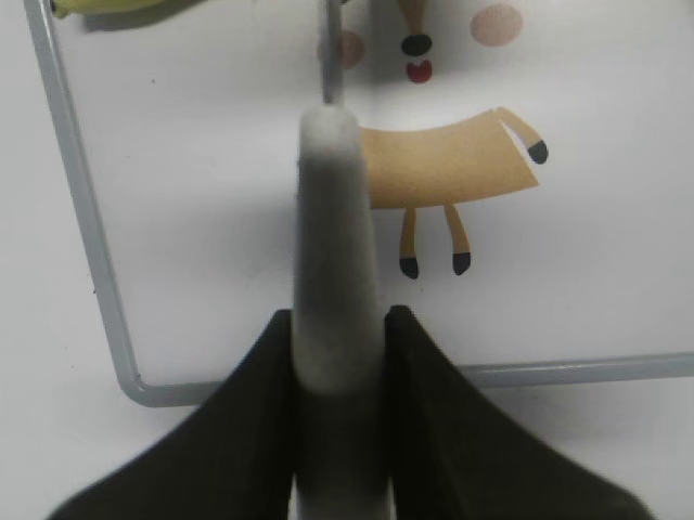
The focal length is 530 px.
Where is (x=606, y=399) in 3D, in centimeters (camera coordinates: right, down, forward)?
(8.4, 5.2, 17.5)

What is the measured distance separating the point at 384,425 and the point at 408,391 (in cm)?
1.1

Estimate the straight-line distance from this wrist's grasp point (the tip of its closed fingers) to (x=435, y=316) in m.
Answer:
0.055

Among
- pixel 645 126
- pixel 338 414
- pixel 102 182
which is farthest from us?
pixel 102 182

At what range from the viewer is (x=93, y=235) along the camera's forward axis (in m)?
0.178

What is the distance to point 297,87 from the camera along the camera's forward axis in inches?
6.11

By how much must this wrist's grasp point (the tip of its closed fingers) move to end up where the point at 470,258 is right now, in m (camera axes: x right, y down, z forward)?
(0.038, -0.020, 0.040)

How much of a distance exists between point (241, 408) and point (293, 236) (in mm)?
92

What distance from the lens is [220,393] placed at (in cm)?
8.4

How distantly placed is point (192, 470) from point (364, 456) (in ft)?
0.120

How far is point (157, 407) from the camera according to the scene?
0.199 m

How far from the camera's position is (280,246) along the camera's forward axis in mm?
169

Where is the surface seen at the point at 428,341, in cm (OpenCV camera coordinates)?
(1.5, 1.9, 10.1)

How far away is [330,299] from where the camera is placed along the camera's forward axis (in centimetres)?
9.8

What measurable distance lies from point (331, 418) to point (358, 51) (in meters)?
0.102

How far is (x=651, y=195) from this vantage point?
0.492ft

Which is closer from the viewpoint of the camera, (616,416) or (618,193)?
(618,193)

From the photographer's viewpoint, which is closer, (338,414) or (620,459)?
(338,414)

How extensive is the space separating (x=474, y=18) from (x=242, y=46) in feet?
0.215

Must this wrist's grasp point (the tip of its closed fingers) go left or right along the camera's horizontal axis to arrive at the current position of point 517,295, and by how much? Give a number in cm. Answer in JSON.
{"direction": "right", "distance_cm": 5.3}

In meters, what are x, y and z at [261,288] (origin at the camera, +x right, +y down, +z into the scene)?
(-0.028, 0.016, 0.173)

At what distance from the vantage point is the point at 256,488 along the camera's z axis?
0.060 meters

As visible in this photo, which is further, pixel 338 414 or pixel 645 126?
pixel 645 126

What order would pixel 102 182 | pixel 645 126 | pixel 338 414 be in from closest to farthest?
pixel 338 414
pixel 645 126
pixel 102 182

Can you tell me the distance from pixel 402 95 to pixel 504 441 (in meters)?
0.106

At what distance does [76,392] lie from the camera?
201 millimetres

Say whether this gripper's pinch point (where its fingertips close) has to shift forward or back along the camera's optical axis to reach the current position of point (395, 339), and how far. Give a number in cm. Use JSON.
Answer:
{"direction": "back", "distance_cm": 2.0}
